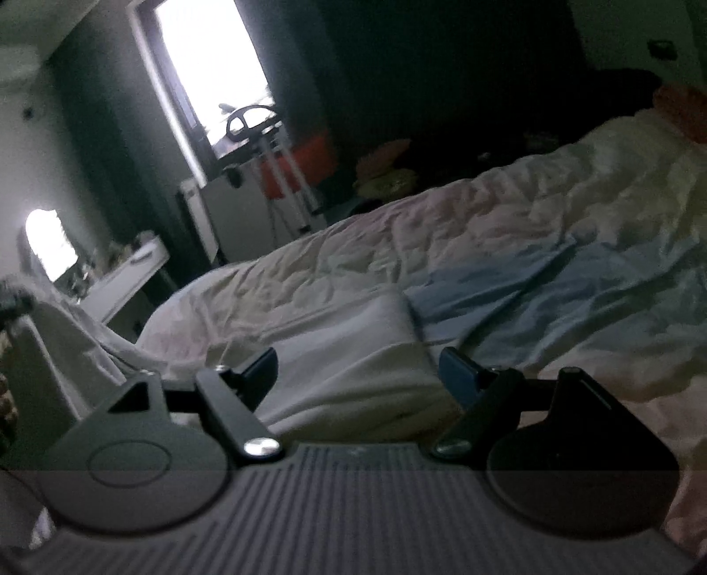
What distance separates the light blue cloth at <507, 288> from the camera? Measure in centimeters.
Depth: 36.9 cm.
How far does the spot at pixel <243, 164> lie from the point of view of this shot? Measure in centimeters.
182.5 cm from the camera.
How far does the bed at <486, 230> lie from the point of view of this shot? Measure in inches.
Roughly 20.2 in.
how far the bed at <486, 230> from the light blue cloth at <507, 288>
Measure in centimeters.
My estimate is 17.4 cm.
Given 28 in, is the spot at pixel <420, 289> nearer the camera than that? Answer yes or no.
yes
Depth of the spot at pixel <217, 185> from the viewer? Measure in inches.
Estimated at 74.1 in.
